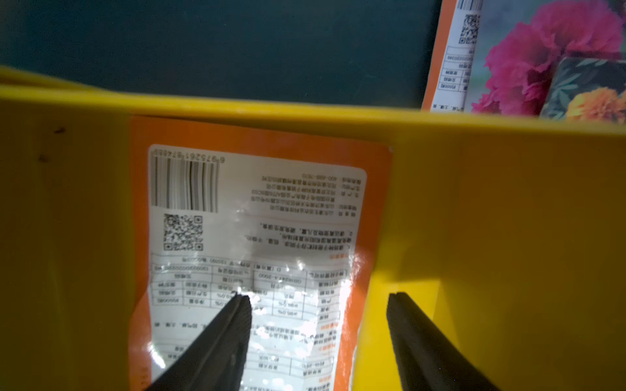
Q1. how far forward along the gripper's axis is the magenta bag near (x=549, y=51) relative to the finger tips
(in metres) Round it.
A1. 0.10

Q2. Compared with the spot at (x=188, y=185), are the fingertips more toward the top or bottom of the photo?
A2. bottom

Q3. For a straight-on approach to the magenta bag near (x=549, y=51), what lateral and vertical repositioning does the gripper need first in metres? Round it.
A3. right 0.14 / up 0.10

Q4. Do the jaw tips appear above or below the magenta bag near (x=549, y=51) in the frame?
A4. below

